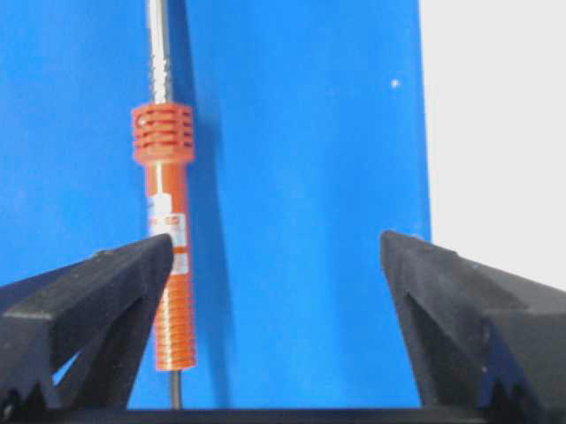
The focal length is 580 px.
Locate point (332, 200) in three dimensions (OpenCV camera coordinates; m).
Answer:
(0.024, -0.009, 0.257)

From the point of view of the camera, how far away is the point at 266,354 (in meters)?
0.253

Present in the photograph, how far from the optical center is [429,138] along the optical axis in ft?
0.859

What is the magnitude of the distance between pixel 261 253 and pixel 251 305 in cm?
2.3

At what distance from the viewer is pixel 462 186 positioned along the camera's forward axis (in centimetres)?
26.2

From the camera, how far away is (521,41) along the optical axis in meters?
0.266

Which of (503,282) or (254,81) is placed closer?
(503,282)

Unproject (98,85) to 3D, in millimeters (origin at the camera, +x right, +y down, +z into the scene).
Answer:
(-78, -59, 249)

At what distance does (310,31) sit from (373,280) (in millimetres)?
115

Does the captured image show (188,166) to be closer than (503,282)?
No

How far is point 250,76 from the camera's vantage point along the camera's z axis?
25.5 centimetres

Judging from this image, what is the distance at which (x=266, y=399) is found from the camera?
253 mm

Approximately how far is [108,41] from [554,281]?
8.98 inches

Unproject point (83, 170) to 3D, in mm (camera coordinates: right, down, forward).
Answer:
(-84, -22, 248)

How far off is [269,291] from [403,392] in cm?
7.6

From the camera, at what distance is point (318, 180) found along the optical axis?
0.257m

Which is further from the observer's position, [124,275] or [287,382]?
[287,382]

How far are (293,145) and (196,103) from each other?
0.152 feet

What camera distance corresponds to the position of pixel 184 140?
0.758 ft

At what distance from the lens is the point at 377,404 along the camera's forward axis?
10.15 inches

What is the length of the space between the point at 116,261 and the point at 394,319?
6.51 inches
